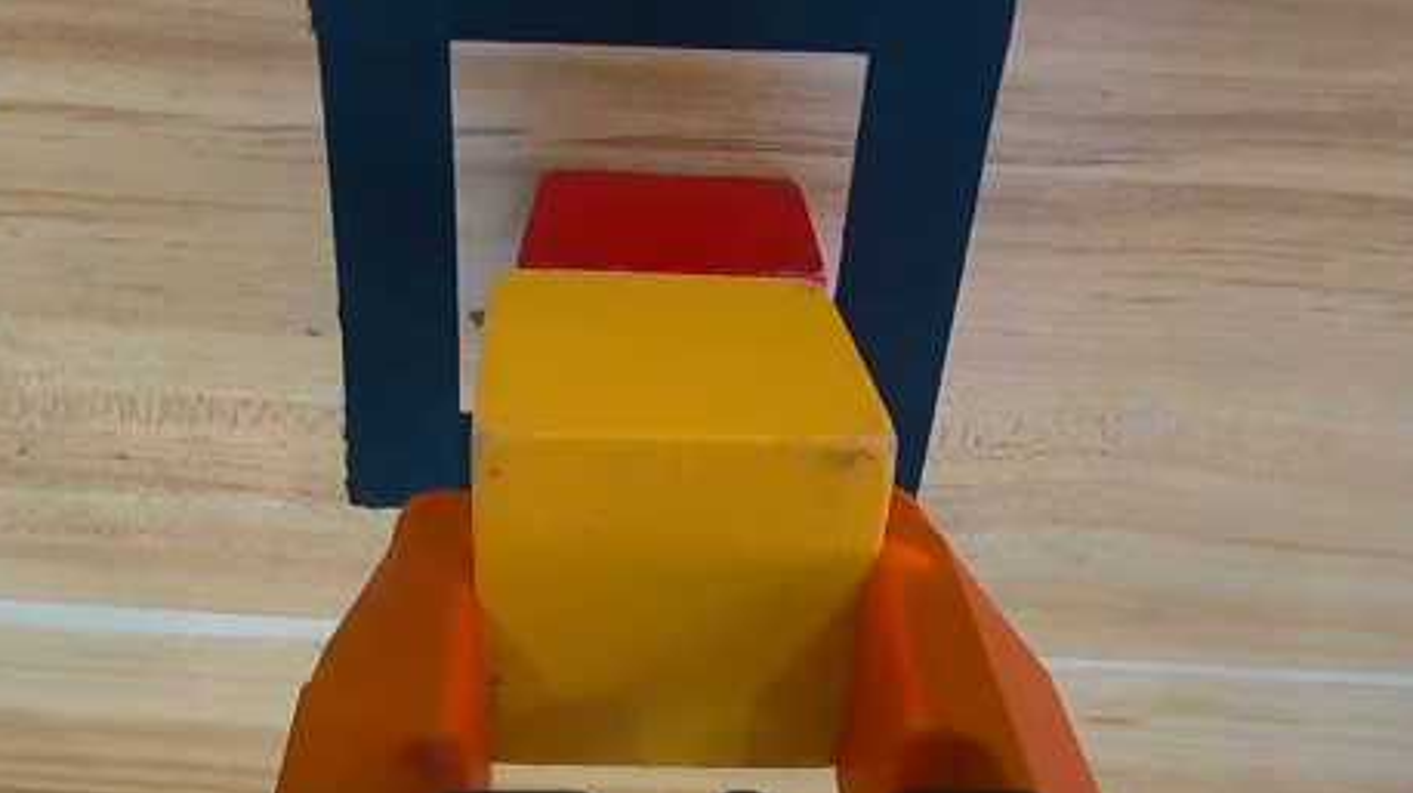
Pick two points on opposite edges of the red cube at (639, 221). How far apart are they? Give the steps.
True span ≈ 4.1 cm
Endpoints: (527, 216), (814, 231)
Span in the image = √((814 − 527)² + (231 − 216)²) = 287 px
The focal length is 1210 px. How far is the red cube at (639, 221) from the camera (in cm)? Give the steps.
Depth = focal length × true span / span in the image = 1210 × 4.1 / 287 = 17.3 cm
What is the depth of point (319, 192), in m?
0.192
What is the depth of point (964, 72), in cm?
17.9
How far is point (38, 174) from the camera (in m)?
0.193
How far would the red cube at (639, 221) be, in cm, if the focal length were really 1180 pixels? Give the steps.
Depth = focal length × true span / span in the image = 1180 × 4.1 / 287 = 16.9 cm
